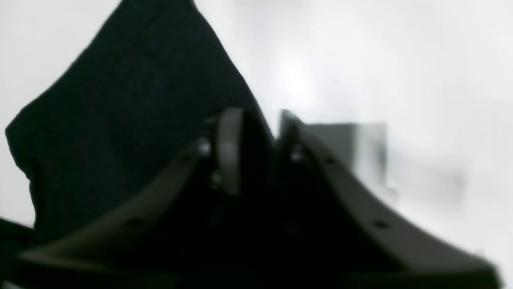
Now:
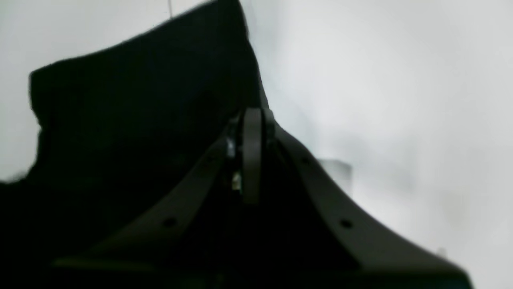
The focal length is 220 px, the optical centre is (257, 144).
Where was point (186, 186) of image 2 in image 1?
on the gripper
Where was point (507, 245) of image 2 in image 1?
out of view
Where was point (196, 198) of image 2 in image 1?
on the gripper
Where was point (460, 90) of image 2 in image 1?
out of view
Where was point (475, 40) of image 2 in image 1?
out of view
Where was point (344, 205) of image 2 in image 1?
on the gripper
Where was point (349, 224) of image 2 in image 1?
on the gripper
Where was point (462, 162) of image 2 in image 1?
out of view
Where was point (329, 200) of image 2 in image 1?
on the gripper
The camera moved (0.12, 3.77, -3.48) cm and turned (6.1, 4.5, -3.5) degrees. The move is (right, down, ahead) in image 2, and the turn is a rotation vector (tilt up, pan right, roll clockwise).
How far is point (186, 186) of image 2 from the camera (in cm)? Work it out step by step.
Same point in image 1: it moves with the camera, so can't triangulate
Estimated depth ≈ 7.3 cm
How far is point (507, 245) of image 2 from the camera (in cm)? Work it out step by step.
Same point in image 1: out of view, so can't triangulate
Estimated depth ≈ 15.2 cm
